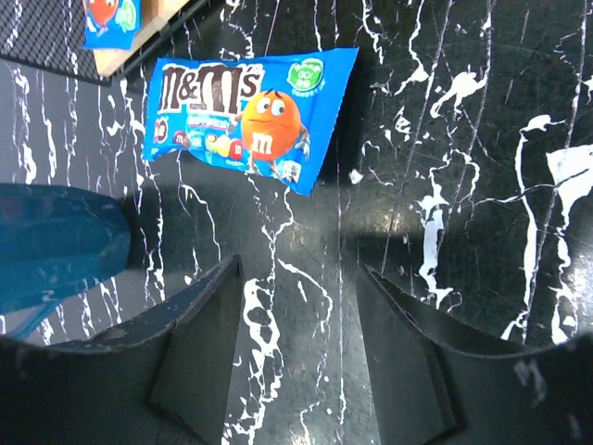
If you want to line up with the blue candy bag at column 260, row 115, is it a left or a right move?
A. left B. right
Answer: A
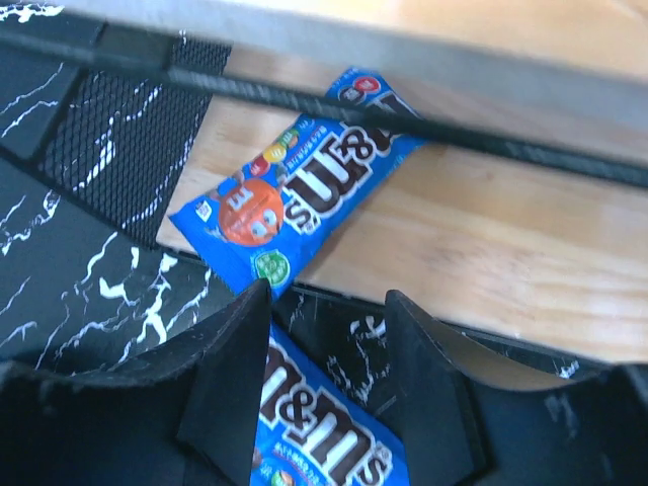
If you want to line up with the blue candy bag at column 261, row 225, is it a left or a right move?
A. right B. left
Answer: B
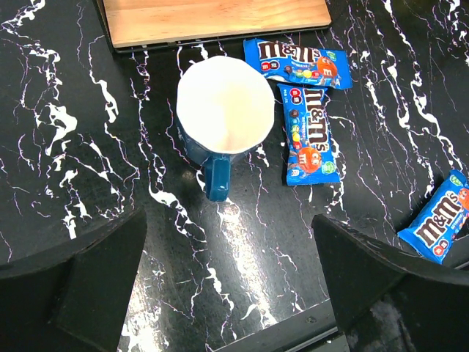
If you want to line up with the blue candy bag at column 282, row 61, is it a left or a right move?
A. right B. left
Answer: A
